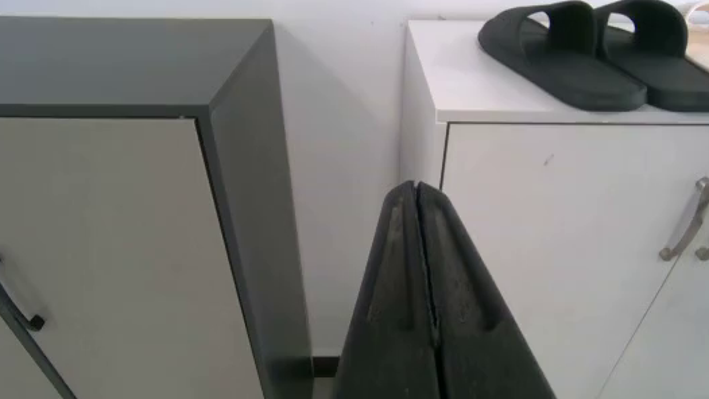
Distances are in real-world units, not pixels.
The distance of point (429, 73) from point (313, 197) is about 36 centimeters.
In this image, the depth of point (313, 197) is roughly 69 centimeters.
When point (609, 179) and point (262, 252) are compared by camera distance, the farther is point (262, 252).
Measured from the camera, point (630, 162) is 34 centimeters away.
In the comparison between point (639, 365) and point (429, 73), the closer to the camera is point (429, 73).
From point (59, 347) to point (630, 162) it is 59 centimeters.
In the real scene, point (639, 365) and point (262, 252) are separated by 46 centimeters, point to point.
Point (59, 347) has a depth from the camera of 49 centimeters.
